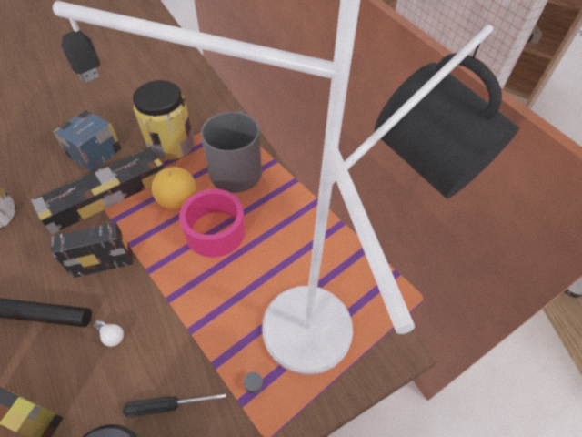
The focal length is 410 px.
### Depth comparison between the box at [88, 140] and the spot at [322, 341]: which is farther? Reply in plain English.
Between the box at [88, 140] and the spot at [322, 341], the one lying at greater depth is the box at [88, 140].

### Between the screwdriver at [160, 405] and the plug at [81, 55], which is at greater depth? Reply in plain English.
Comparing the screwdriver at [160, 405] with the plug at [81, 55], the object at greater depth is the screwdriver.

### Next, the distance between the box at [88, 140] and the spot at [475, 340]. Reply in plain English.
The actual distance between the box at [88, 140] and the spot at [475, 340] is close to 33.6 inches.

